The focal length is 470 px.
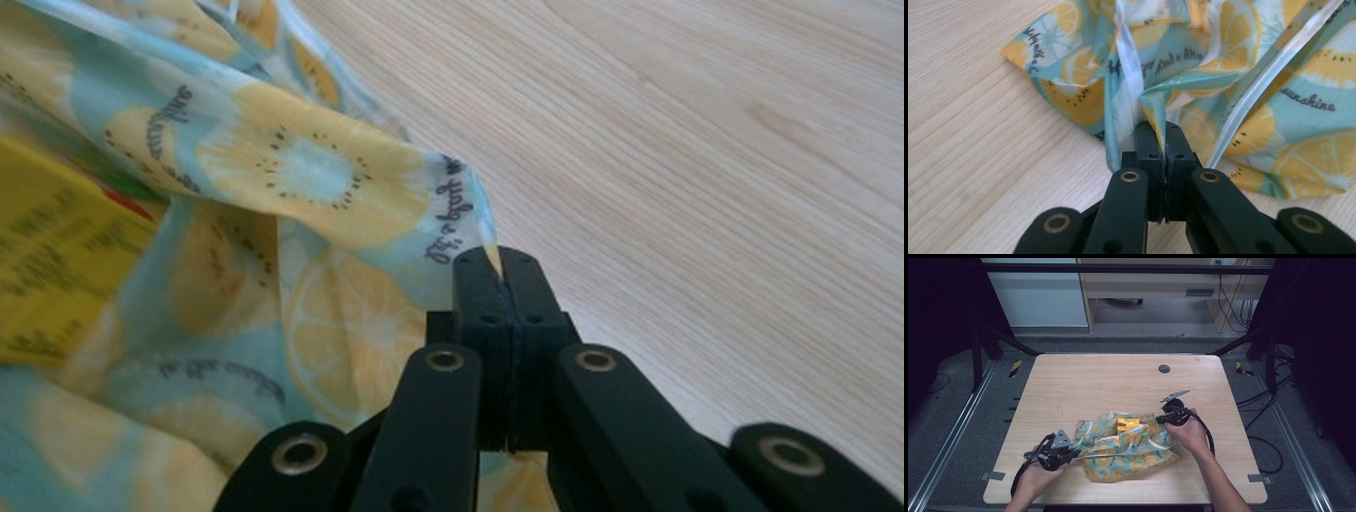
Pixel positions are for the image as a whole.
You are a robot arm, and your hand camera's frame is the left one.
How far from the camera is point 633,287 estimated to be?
0.138m

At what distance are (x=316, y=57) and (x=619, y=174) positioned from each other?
117 millimetres

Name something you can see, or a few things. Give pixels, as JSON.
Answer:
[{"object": "blurred yellow panel", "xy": [54, 257]}]

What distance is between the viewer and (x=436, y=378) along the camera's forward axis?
67 millimetres

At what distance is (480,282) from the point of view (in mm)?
92

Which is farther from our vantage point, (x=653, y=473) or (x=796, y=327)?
(x=796, y=327)

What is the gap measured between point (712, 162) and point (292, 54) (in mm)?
151

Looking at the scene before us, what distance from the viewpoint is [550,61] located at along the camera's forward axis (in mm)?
169

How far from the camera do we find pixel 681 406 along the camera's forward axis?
0.413 ft

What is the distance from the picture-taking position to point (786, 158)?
0.145m

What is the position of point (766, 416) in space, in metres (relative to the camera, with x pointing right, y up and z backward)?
(0.084, -0.043, -0.122)

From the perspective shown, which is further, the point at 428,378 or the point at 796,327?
the point at 796,327

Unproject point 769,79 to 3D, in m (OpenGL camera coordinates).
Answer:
(0.107, 0.059, -0.155)

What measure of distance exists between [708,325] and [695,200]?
0.039 m

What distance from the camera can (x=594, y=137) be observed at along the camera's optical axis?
0.513ft

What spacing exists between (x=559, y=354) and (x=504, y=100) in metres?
0.117

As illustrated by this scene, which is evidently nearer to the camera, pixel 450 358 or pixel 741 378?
pixel 450 358

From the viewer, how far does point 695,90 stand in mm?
157
